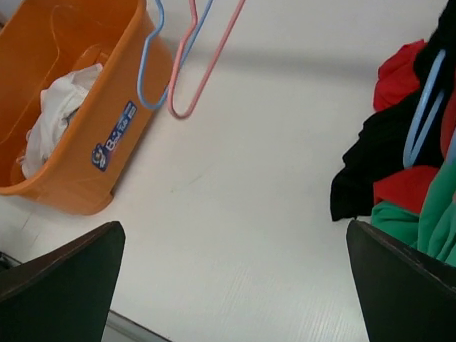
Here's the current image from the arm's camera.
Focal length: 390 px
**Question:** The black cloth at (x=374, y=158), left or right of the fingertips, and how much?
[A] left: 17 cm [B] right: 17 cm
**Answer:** [B] right: 17 cm

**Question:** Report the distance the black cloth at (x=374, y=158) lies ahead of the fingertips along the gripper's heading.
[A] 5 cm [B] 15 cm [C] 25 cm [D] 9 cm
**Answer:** [C] 25 cm

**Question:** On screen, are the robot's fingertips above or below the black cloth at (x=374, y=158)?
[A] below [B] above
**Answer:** [A] below

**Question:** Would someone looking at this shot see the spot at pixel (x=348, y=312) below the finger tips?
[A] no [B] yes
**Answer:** [B] yes

